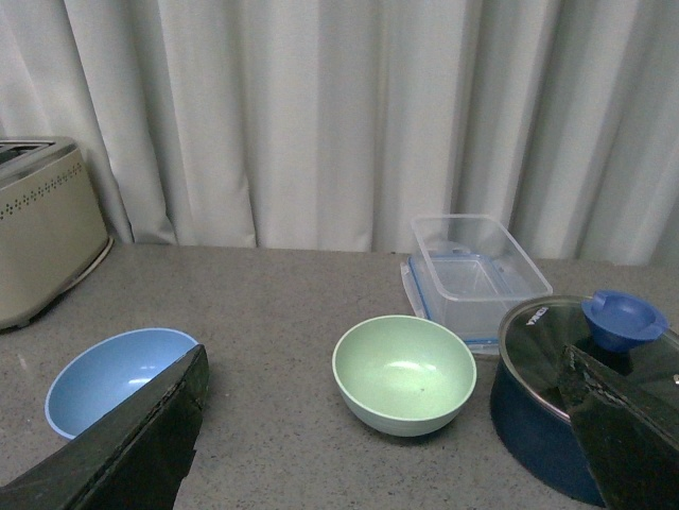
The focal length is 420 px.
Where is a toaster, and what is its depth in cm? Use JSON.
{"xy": [55, 238], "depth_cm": 55.8}
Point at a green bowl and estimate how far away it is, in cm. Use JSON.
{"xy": [404, 371], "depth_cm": 44.4}
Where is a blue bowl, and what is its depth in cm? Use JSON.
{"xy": [123, 361], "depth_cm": 42.7}
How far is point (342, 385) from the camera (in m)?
0.373
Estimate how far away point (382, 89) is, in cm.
57.2
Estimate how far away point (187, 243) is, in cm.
71.1
